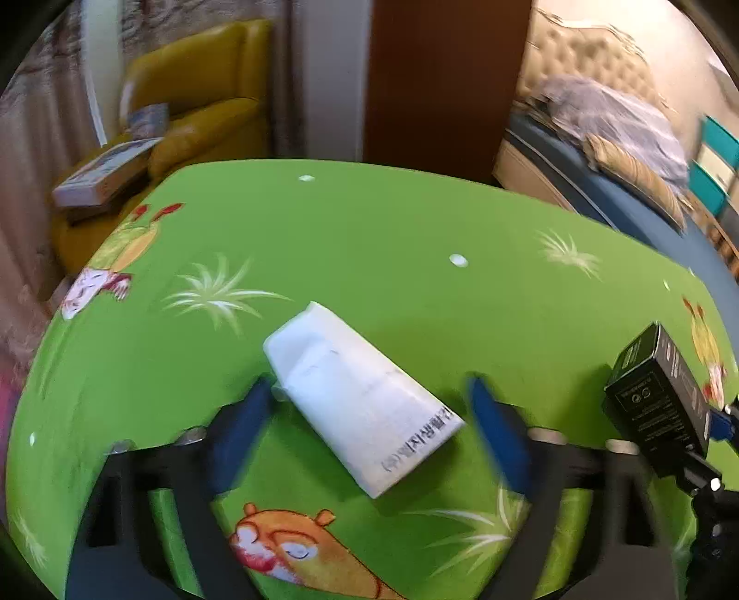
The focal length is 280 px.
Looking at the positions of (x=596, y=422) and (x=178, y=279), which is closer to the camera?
(x=596, y=422)

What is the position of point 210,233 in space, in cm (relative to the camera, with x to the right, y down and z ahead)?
(-11.9, -5.3, 18.1)

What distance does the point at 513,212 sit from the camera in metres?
0.217

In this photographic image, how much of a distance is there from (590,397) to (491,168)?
0.508 m

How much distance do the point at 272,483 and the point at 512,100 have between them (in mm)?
599

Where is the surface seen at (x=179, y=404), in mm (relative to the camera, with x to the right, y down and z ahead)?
(-93, 48, 107)

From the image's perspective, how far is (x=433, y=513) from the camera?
0.088 meters

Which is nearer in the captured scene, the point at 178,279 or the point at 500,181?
the point at 178,279

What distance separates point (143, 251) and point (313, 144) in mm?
1297

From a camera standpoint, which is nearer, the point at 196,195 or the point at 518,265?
the point at 518,265

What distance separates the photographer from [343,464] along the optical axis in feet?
0.298

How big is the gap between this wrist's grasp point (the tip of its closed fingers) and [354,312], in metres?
0.036

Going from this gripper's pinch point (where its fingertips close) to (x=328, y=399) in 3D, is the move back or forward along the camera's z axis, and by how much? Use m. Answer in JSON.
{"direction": "back", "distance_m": 0.039}

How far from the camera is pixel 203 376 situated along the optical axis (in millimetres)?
118

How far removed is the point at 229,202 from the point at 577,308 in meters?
0.276

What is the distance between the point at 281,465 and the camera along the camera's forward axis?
0.321 ft

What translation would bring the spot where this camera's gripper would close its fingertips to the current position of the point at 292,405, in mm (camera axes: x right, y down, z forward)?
(-34, 9, -16)

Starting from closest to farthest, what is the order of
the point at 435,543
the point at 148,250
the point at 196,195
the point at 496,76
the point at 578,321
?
the point at 435,543 → the point at 578,321 → the point at 148,250 → the point at 196,195 → the point at 496,76

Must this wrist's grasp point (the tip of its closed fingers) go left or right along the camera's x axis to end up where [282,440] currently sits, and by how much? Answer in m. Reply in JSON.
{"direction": "left", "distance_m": 0.037}

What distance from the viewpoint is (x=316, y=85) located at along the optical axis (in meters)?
0.967

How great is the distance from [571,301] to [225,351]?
8.33 inches

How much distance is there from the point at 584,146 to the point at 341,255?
1.318 metres

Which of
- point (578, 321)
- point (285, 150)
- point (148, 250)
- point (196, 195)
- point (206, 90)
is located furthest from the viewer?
point (285, 150)

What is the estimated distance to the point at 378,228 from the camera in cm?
18.7

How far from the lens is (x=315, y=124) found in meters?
1.133

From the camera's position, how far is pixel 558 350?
5.37 inches

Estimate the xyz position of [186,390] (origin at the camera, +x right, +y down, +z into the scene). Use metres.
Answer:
(-0.090, 0.041, 0.112)
